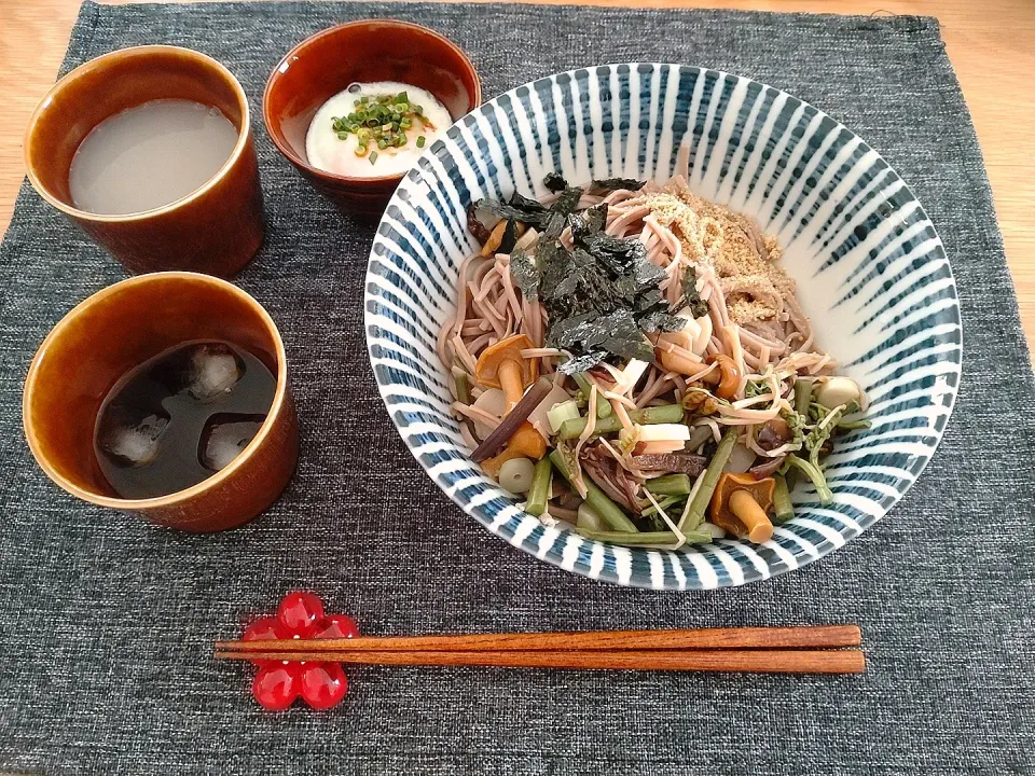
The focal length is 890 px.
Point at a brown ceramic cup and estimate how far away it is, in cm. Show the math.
Pixel: (128, 346)
Edges: (49, 335), (292, 469)
Span in the image = √((292 − 49)² + (469 − 335)²) = 277 px
Real span ≈ 9.3 cm
Depth = focal length × real span / span in the image = 890 × 9.3 / 277 = 29.9 cm
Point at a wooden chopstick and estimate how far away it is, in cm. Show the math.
Pixel: (598, 660)
Edges: (216, 654), (863, 665)
Span in the image = √((863 − 216)² + (665 − 654)²) = 647 px
Real span ≈ 21.7 cm
Depth = focal length × real span / span in the image = 890 × 21.7 / 647 = 29.9 cm
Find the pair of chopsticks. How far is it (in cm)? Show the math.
Pixel: (582, 647)
Edges: (216, 652), (857, 647)
Span in the image = √((857 − 216)² + (652 − 647)²) = 641 px
Real span ≈ 21.5 cm
Depth = focal length × real span / span in the image = 890 × 21.5 / 641 = 29.9 cm
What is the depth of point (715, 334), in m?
0.307
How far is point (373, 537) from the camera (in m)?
0.323
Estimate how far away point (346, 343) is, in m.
0.357
